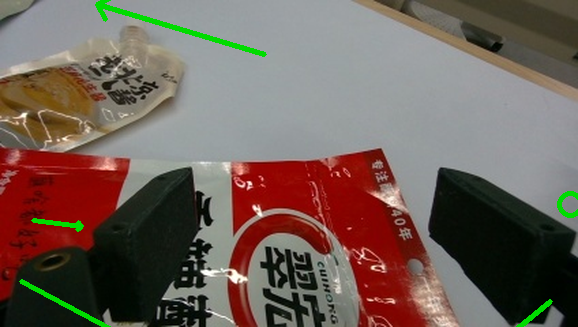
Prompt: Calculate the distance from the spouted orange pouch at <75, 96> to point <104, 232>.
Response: 6.5 inches

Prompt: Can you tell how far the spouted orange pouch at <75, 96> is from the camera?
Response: 7.3 inches

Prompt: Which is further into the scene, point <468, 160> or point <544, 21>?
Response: point <544, 21>

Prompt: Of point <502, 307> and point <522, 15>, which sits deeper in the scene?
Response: point <522, 15>

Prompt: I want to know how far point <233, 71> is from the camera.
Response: 10.0 inches

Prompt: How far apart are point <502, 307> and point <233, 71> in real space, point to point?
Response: 9.3 inches

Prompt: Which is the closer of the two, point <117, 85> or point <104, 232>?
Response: point <104, 232>

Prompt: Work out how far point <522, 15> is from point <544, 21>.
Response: 2.7 inches

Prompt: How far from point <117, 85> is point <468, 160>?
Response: 10.5 inches

